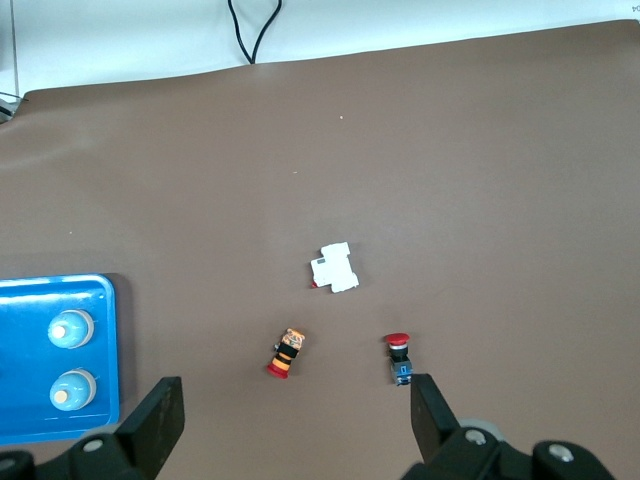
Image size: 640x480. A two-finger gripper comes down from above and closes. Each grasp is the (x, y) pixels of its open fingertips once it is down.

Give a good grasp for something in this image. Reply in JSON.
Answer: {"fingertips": [[269, 342], [302, 357]]}

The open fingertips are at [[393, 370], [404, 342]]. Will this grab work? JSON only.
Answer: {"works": false, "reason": "too_narrow"}

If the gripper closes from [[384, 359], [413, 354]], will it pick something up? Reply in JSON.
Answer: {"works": true}

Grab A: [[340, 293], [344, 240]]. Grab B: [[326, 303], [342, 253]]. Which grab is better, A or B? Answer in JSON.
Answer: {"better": "A", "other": "finger_hits_object"}

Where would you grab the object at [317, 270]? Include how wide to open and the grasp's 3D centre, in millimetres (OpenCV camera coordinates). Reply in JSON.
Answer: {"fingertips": [[326, 291], [339, 239]], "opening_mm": 90, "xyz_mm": [17, 41, 656]}

